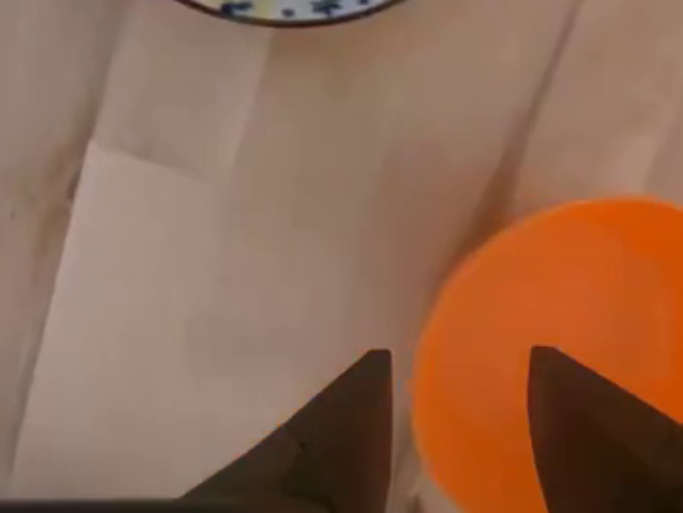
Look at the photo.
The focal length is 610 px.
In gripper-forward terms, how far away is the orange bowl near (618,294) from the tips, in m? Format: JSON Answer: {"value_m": 0.111}
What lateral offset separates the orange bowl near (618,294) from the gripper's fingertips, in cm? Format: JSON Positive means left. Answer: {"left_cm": -6.8}
